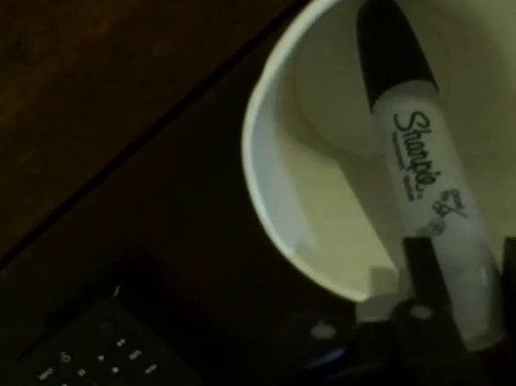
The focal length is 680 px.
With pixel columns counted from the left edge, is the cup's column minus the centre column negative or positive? positive
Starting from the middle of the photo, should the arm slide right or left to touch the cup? right
